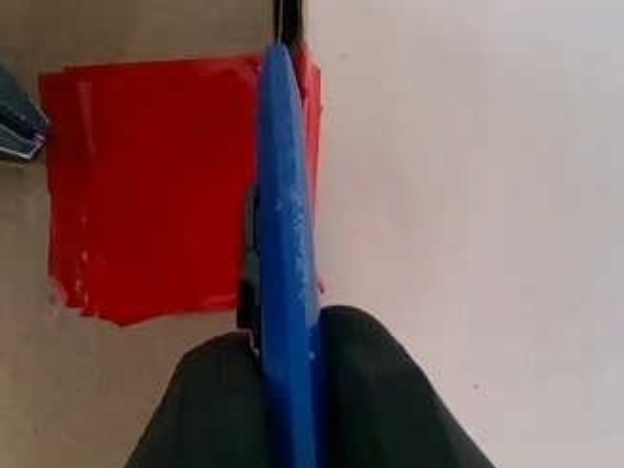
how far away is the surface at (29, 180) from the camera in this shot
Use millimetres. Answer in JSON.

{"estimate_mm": 125}

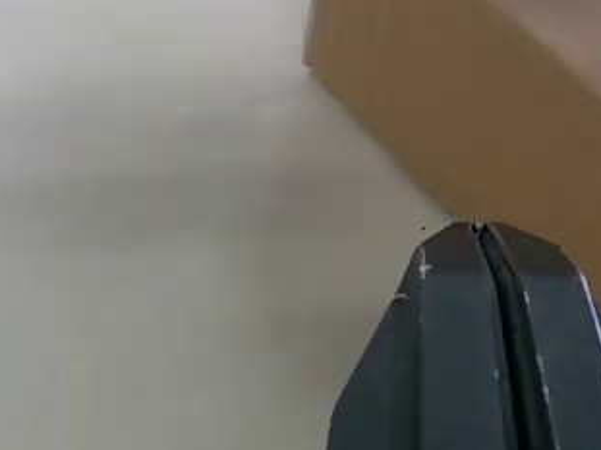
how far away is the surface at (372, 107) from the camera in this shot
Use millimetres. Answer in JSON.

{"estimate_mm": 195}

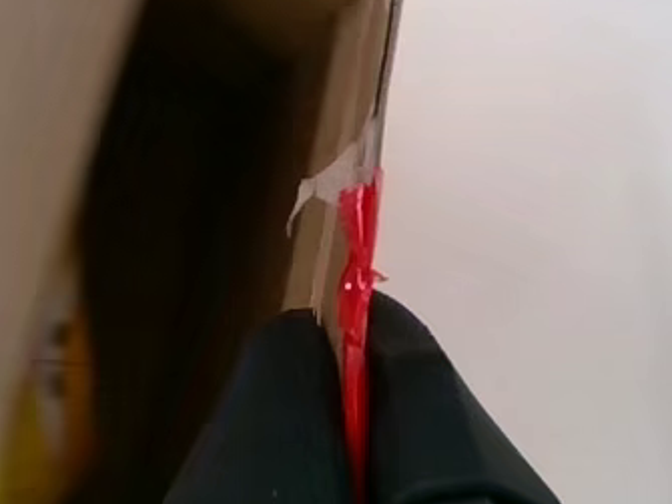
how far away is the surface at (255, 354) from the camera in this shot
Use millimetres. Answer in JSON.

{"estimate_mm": 71}

